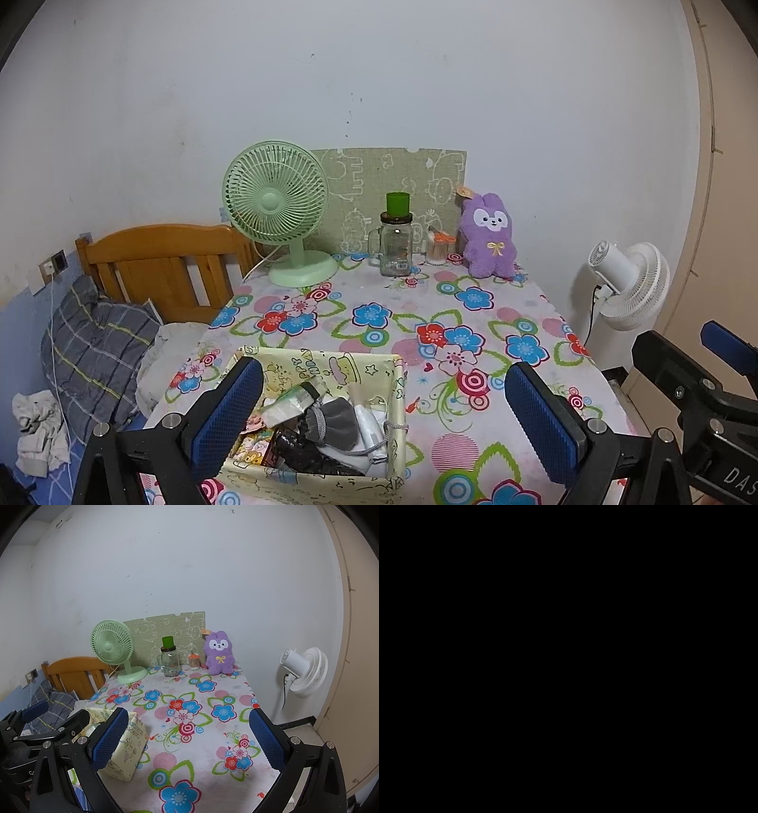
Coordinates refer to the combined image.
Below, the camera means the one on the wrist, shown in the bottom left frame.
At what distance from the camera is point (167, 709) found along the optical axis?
48.6cm

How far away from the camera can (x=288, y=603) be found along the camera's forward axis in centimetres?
63.2

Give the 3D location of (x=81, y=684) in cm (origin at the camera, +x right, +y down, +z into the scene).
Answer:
(-82.3, 13.0, 90.9)

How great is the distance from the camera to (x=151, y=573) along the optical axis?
0.63 meters

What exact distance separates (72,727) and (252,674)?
0.88 meters

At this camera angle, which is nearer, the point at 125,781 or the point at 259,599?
the point at 125,781

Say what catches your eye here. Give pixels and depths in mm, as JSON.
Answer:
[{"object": "yellow patterned fabric box", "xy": [129, 749], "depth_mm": 259}, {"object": "purple plush rabbit", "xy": [219, 654], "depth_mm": 657}]

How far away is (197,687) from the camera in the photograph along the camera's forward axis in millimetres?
597

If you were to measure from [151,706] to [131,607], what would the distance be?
1.785ft

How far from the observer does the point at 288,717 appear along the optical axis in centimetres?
97.7

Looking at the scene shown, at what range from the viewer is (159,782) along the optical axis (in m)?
0.24

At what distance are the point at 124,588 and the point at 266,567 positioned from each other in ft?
2.58

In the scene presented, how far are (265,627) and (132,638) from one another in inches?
27.04

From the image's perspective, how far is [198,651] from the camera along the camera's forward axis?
31.19 inches

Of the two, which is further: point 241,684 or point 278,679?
point 278,679

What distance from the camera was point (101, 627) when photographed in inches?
21.13

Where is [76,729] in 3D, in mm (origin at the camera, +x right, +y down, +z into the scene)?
(-107, 60, 100)

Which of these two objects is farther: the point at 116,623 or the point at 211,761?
the point at 116,623
